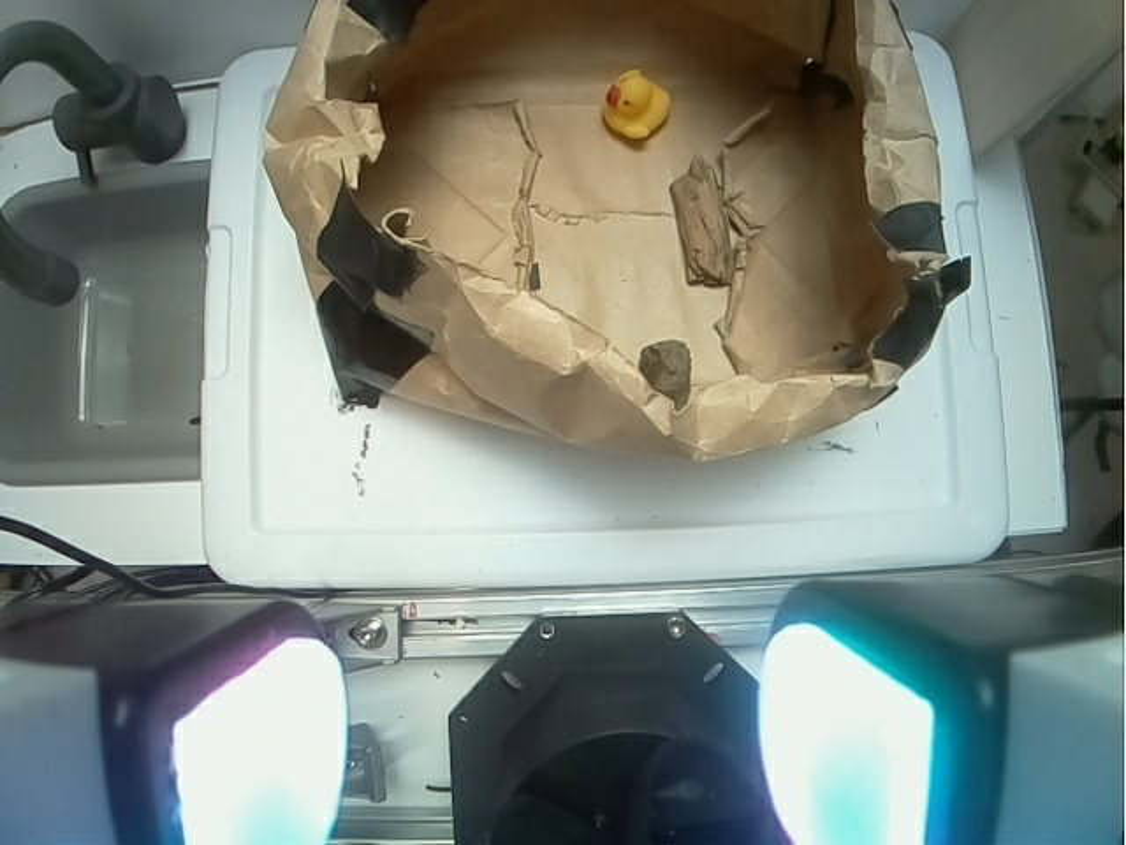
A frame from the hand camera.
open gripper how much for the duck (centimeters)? Approximately 3.1 centimetres.
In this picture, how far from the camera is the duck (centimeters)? It's 28.3 centimetres away.
